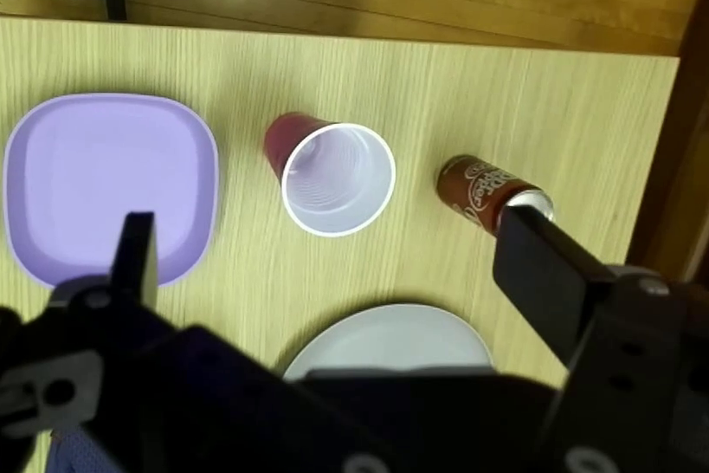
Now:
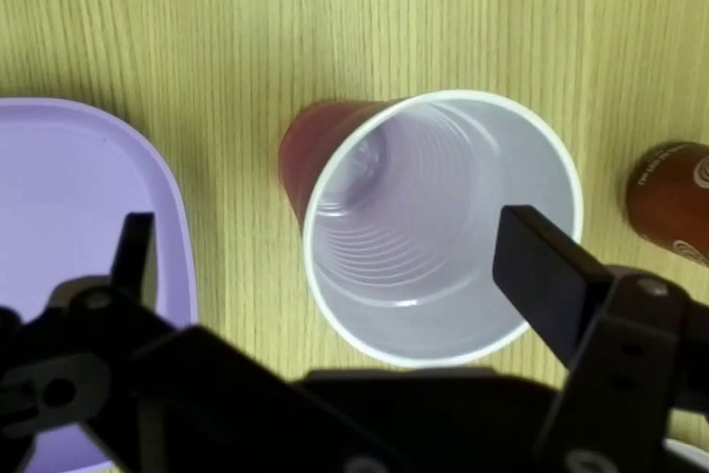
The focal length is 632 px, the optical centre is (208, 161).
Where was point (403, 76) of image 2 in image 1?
[333, 104]
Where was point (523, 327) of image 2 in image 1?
[365, 223]
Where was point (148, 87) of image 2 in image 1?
[204, 95]
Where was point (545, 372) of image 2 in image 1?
[387, 270]
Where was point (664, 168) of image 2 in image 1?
[454, 168]
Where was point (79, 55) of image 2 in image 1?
[171, 74]
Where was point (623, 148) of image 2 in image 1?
[439, 155]
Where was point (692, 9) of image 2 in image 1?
[480, 88]
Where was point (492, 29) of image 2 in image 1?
[380, 86]
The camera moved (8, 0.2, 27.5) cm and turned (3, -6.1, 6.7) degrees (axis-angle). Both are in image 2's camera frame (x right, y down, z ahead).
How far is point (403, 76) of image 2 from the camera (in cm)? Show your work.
In image 1: (333, 104)
Lens distortion: small
Without the rotation = (333, 104) rotated by (-3, 6.1, -6.7) degrees = (398, 118)
Disparity in y = 118 - 76 = 42 px
Pixels from centre = 118 - 161 = -43 px
Depth = (focal length × move down - pixels from centre × move ahead) / disparity = (632 × 0.2 - (-43) × 27.5) / 42 = (126.4 - (-1182.5)) / 42 = 1308.9 / 42 = 31.2 cm
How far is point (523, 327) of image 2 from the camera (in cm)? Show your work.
In image 1: (365, 223)
Lens distortion: small
Without the rotation = (365, 223) rotated by (-3, 6.1, -6.7) degrees = (448, 236)
Disparity in y = 236 - 327 = -91 px
Pixels from centre = 236 - 161 = 75 px
Depth = (focal length × move down - pixels from centre × move ahead) / disparity = (632 × 0.2 - 75 × 27.5) / (-91) = (126.4 - 2062.5) / (-91) = -1936.1 / (-91) = 21.3 cm
